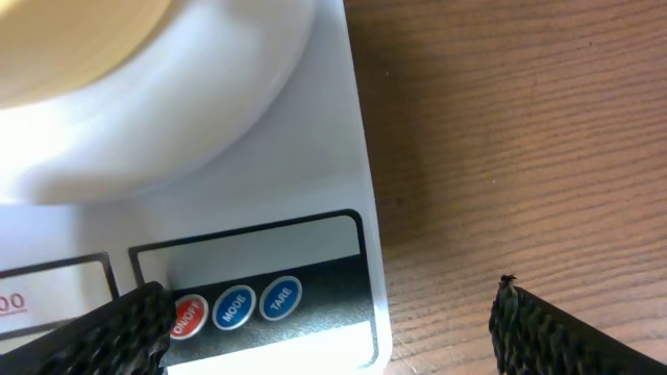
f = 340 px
The left/right displacement of the scale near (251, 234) relative to the tool tip is 2.4 centimetres to the left.
Getting the TCP in line with the pale yellow bowl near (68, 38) takes 5.3 centimetres to the left and 7.0 centimetres up.
Depth-wise, along the approach, the scale lies in front of the fingers by 1.1 centimetres.
